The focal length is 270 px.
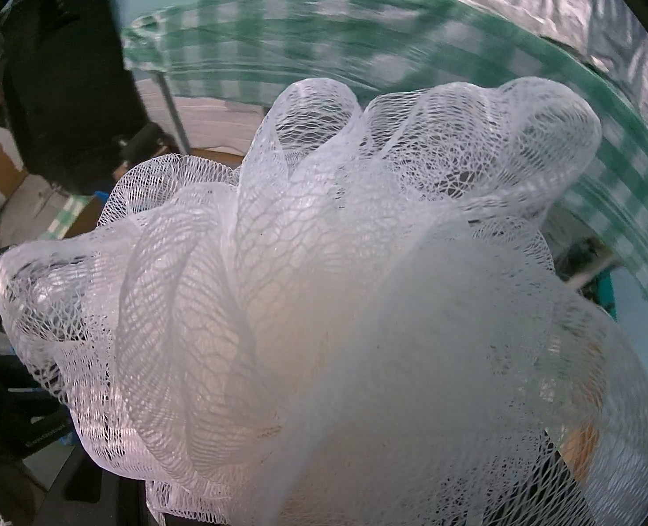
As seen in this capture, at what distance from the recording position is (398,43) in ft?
0.745

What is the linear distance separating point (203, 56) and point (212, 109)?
0.667 meters

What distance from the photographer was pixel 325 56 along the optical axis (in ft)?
0.868

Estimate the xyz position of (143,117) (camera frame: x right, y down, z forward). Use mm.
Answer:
(-839, -698, 938)

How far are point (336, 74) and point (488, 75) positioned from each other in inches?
7.28

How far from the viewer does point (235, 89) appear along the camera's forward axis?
0.326 m

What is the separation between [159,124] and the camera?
3.158 feet

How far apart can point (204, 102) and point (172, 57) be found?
0.629m

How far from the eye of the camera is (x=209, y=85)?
32.9 cm

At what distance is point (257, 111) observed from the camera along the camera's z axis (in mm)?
814

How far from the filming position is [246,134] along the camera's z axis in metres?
0.922

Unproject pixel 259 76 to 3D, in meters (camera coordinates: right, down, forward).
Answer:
(-0.087, -0.259, 0.304)

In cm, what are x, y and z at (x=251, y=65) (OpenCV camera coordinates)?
(-9.7, -27.5, 29.4)

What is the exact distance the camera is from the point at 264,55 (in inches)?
11.03

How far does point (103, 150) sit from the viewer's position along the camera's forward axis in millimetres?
819
